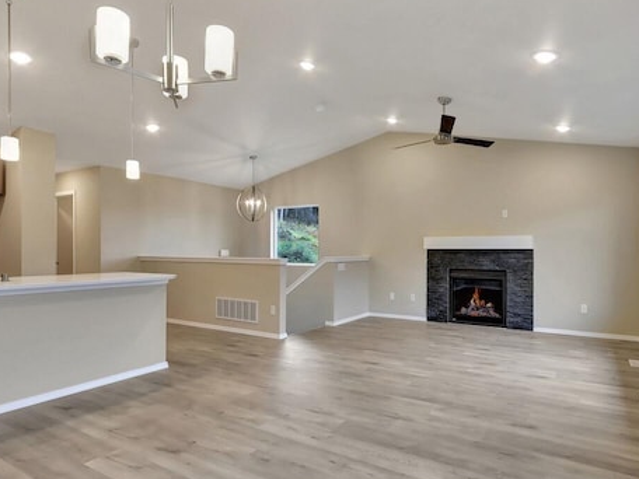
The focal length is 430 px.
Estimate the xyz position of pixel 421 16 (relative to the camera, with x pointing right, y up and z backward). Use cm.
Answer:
(69, 151, -293)

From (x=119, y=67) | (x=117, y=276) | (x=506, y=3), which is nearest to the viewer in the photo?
(x=119, y=67)

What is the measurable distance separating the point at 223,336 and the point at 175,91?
158 inches

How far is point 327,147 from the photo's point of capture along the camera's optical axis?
7.56 metres

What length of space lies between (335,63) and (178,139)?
9.80 feet

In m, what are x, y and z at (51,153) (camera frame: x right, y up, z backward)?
(-3.25, 1.04, -5.41)

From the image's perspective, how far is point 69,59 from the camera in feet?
12.8

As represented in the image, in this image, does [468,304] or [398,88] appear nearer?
[398,88]

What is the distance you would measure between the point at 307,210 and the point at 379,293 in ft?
7.43

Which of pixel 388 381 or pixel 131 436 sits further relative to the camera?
pixel 388 381

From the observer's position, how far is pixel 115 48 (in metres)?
1.97

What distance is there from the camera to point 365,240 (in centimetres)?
761

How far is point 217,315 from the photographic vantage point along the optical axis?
6.16 metres

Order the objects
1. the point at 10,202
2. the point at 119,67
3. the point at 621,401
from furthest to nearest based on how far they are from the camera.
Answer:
the point at 10,202 > the point at 621,401 > the point at 119,67

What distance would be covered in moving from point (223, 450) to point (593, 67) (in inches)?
145

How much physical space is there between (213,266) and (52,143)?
2470mm

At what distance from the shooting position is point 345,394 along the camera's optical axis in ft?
11.2

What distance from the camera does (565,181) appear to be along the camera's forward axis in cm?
578

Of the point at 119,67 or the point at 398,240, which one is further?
the point at 398,240

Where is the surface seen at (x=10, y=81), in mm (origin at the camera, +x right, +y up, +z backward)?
(-2714, 1383, -3966)

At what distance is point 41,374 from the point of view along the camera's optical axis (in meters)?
3.37

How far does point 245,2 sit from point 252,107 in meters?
2.24

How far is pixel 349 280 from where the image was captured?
6961 mm
